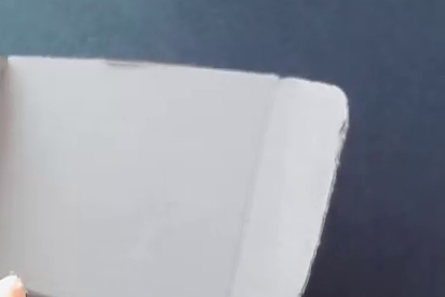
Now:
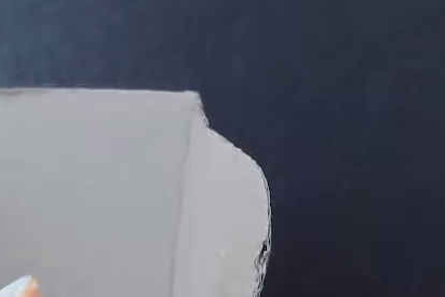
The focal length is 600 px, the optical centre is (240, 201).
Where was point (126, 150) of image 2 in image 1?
[218, 115]
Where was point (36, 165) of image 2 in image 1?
[141, 121]
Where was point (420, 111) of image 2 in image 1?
[433, 139]
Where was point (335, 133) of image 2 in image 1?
[363, 150]
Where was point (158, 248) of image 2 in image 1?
[236, 186]
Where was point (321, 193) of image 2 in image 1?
[349, 195]
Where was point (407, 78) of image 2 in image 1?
[425, 113]
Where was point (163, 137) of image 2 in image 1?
[247, 108]
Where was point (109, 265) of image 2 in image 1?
[195, 197]
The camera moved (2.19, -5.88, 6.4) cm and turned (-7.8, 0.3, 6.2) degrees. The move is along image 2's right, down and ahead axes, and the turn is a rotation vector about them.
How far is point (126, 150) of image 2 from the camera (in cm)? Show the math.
Same point in image 1: (218, 115)
Lens distortion: small
Corrected for the turn = (218, 115) rotated by (7.8, -0.3, -6.2) degrees = (200, 33)
Parallax in y = 33 − 150 = -117 px
Pixels from centre = 33 − 201 = -168 px
Depth = (focal length × move down − pixels from centre × move ahead) / parallax = (600 × (-5.88) − (-168) × 6.4) / (-117) = (-3528 − (-1075.2)) / (-117) = -2452.8 / (-117) = 21.0 cm
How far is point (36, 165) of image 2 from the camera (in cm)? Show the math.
Same point in image 1: (141, 121)
Lens distortion: too large to triangulate
Depth ≈ 21.7 cm
